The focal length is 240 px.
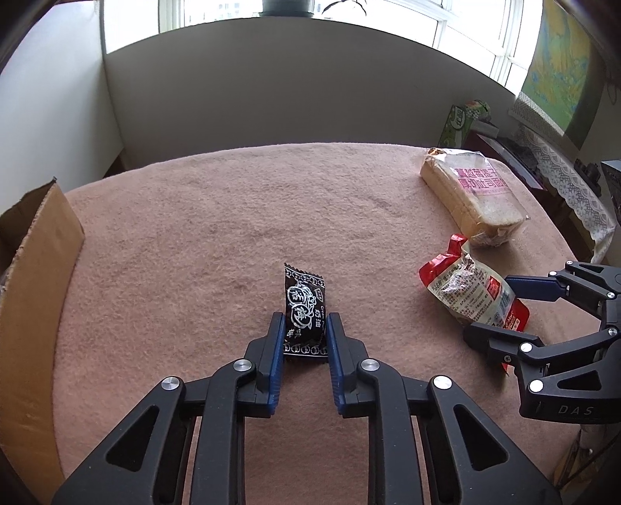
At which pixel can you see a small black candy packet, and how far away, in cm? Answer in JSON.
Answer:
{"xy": [304, 307], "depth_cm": 12.0}

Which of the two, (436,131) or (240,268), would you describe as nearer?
(240,268)

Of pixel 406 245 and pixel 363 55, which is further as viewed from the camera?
pixel 363 55

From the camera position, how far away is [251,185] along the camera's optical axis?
0.637 ft

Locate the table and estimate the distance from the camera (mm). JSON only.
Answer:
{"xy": [233, 218], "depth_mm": 169}

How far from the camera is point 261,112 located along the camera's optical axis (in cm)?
57.3

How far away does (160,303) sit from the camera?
0.124 meters

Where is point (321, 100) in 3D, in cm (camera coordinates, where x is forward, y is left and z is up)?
(57.9, -4.5, 45.3)

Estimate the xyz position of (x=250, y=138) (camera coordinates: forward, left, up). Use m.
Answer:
(0.631, 0.165, 0.353)

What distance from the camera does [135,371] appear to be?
9.7 centimetres

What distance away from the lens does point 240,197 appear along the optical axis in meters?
0.183

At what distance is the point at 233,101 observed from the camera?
52.5cm

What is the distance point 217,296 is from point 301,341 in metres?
0.057

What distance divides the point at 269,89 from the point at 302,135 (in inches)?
7.17

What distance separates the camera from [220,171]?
20.4 centimetres

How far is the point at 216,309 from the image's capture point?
0.127 metres

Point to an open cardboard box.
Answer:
(35, 272)

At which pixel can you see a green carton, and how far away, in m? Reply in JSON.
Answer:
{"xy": [464, 121], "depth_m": 0.597}

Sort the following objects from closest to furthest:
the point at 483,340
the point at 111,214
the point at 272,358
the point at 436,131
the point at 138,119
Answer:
the point at 272,358, the point at 483,340, the point at 111,214, the point at 138,119, the point at 436,131

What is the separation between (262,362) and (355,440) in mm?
65

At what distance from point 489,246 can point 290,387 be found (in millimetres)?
199
